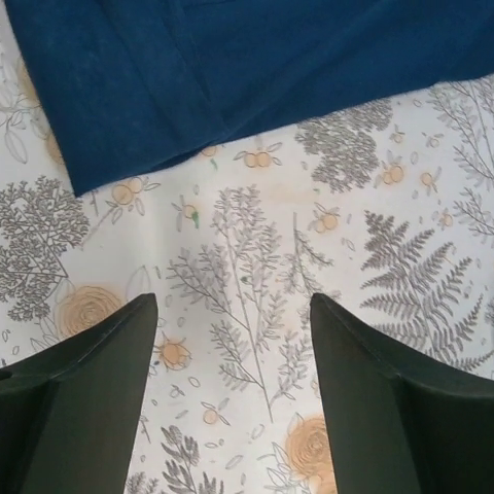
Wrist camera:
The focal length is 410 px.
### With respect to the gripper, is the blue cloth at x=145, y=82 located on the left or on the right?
left

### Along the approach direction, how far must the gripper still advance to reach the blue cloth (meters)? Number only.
0.142

